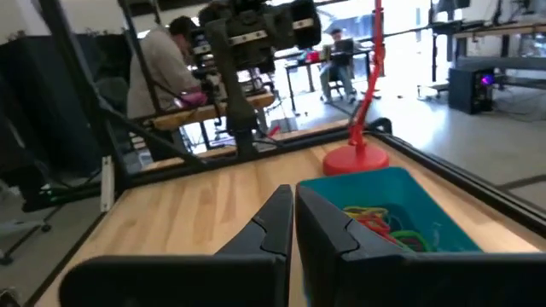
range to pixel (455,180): 0.51 m
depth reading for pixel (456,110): 3.37 m
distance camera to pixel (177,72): 1.78 m
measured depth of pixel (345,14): 4.64 m
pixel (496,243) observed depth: 0.37 m
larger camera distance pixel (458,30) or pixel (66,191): pixel (458,30)
